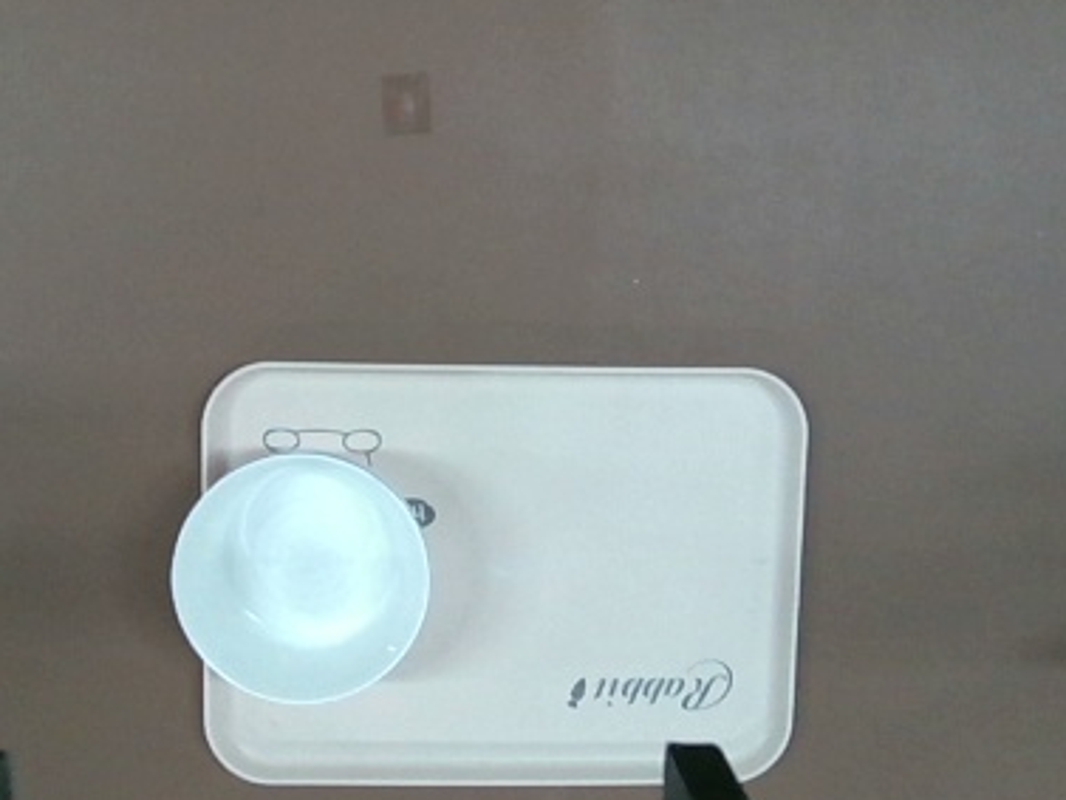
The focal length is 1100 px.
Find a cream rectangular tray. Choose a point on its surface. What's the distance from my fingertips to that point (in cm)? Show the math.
Where the fingertips would meet: at (344, 768), depth ≈ 16.4 cm
Cream rectangular tray: at (615, 532), depth ≈ 56.6 cm
Forward = object depth - fingertip depth = 56.6 - 16.4 = 40.2 cm
Right of the fingertips ≈ 11.4 cm
Down from the fingertips ≈ 3.0 cm
Total distance = √(forward² + right² + down²) = √(40.2² + 11.4² + 3.0²) = 41.9 cm
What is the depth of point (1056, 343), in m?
0.563
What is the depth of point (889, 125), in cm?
55.0
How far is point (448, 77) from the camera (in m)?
0.542
